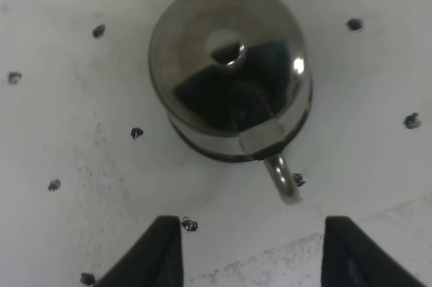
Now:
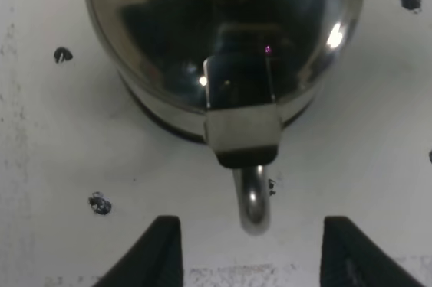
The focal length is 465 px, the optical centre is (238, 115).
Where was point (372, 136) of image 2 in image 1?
[359, 122]
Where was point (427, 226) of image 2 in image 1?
[419, 173]
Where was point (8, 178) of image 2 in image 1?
[124, 225]
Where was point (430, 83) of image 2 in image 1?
[387, 74]
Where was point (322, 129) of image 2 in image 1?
[323, 128]
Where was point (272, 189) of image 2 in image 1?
[301, 179]
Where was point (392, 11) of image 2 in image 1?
[344, 35]
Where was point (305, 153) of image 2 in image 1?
[317, 148]
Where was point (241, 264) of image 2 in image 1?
[297, 238]
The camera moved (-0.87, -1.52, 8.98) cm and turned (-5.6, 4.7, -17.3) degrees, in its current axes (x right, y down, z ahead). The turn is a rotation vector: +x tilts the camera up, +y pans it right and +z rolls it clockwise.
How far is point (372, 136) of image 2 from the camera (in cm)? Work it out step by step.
In image 1: (359, 122)
Lens distortion: small
Corrected for the turn = (359, 122) rotated by (5.6, -4.7, 17.3) degrees = (319, 107)
Parallax in x = 319 - 372 = -53 px
Pixels from centre = 319 - 238 = 81 px
Depth = (focal length · move right - pixels from centre · move ahead) / parallax = (465 · (-0.87) - 81 · 8.98) / (-53) = (-404.55 - 727.38) / (-53) = -1131.93 / (-53) = 21.4 cm
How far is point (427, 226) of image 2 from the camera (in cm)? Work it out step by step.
In image 1: (419, 173)
Lens distortion: small
Corrected for the turn = (419, 173) rotated by (5.6, -4.7, 17.3) degrees = (357, 171)
Parallax in x = 357 - 427 = -70 px
Pixels from centre = 357 - 238 = 119 px
Depth = (focal length · move right - pixels from centre · move ahead) / parallax = (465 · (-0.87) - 119 · 8.98) / (-70) = (-404.55 - 1068.62) / (-70) = -1473.17 / (-70) = 21.0 cm
